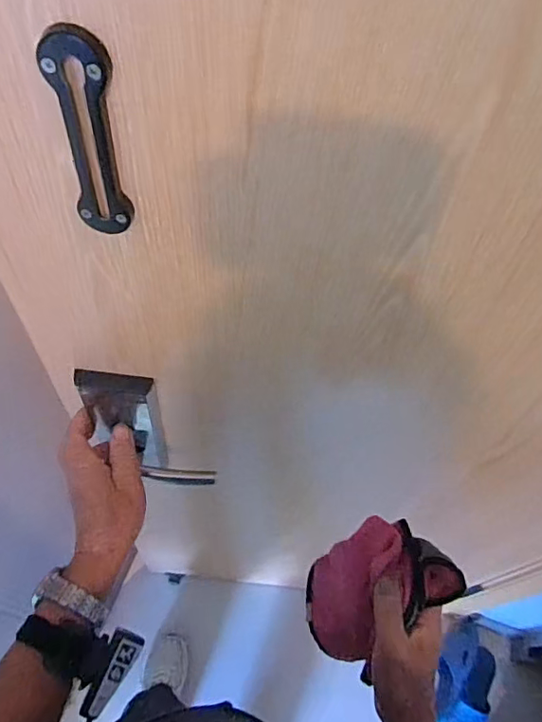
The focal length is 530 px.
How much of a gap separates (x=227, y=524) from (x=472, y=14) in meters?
1.254

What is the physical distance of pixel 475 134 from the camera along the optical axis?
0.280m

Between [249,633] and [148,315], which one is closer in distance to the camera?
[148,315]

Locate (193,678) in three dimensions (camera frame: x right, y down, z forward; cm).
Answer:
(-18.4, 75.6, 126.6)

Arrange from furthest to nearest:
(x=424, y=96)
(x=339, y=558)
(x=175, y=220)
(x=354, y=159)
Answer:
1. (x=339, y=558)
2. (x=175, y=220)
3. (x=354, y=159)
4. (x=424, y=96)

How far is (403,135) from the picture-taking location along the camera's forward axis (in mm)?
285

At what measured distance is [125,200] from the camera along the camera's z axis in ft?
1.101

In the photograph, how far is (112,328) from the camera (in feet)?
1.528

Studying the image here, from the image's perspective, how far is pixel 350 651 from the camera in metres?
0.533

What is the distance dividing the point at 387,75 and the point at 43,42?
6.50 inches

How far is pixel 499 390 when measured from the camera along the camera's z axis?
510 millimetres

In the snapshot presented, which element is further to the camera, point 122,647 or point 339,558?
point 339,558

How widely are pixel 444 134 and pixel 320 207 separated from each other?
0.269 feet

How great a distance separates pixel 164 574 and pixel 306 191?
130.2cm

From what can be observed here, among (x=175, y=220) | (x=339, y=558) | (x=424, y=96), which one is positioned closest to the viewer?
(x=424, y=96)

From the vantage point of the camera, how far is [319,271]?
0.382 metres

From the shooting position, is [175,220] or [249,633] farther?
[249,633]

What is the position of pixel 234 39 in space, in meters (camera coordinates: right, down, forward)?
(-0.017, -0.150, 0.249)

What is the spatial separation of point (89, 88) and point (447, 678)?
1.488 metres

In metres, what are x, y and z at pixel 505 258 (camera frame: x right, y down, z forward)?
(0.157, -0.069, 0.355)

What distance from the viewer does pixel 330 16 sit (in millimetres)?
237

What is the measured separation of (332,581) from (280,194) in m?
0.422

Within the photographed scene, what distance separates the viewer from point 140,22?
0.246 metres
